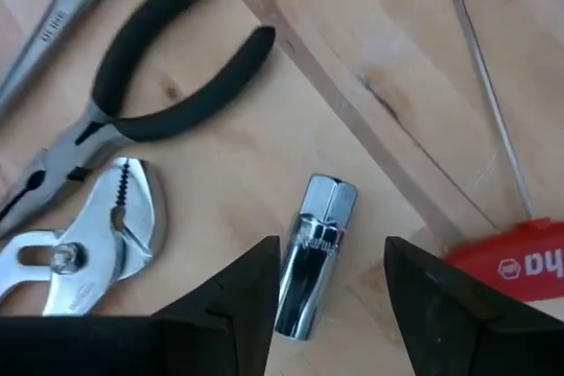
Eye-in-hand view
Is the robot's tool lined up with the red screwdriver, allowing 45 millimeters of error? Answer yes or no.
No
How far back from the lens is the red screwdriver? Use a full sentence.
The red screwdriver has a depth from the camera of 112 millimeters.
